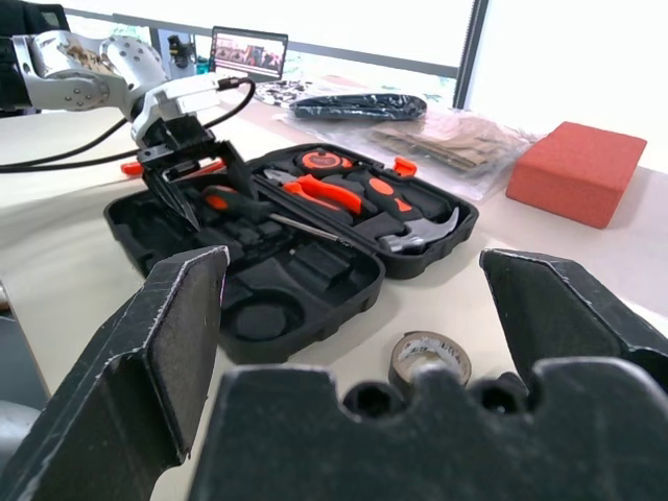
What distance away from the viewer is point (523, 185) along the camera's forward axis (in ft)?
1.610

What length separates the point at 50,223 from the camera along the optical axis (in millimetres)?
395

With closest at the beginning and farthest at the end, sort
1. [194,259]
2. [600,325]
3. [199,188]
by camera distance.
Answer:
[600,325]
[194,259]
[199,188]

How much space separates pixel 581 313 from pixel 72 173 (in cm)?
55.6

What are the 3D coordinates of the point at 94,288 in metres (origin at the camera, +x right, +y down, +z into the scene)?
(-0.185, 0.034, 0.323)

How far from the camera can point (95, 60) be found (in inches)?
14.33

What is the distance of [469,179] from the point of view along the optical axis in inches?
20.85

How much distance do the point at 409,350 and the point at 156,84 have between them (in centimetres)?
31.8

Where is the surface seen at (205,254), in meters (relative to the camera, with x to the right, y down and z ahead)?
(-0.027, 0.002, 0.090)

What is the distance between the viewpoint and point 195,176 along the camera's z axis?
0.402 metres

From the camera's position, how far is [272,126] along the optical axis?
0.681 m

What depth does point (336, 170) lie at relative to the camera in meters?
0.478

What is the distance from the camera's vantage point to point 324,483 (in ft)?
0.130

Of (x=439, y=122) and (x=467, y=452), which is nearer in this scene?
(x=467, y=452)

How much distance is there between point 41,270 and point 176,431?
34.6cm

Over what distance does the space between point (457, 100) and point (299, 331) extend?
94.5 centimetres

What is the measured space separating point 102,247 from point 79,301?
71mm

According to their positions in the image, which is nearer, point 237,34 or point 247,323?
point 247,323

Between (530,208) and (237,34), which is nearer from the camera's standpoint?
(530,208)

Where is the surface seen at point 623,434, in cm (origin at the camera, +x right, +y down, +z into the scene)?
(3.1, 2.0, 4.3)

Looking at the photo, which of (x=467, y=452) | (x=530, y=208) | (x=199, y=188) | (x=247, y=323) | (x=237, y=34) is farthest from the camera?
(x=237, y=34)

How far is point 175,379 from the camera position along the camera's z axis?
66 millimetres

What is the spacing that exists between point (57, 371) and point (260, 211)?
19.9cm
